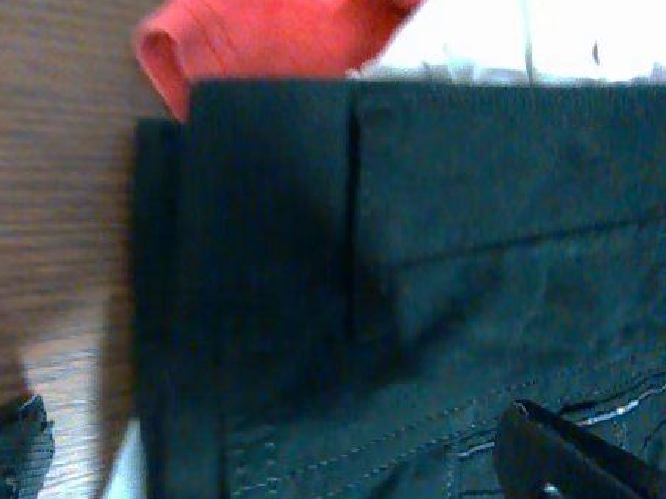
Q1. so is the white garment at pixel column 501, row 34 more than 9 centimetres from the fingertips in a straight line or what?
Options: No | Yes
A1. Yes

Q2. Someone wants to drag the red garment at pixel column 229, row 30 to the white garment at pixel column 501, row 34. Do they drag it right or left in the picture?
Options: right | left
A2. right

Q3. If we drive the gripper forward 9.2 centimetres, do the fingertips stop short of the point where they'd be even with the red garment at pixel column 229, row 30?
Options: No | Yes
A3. No

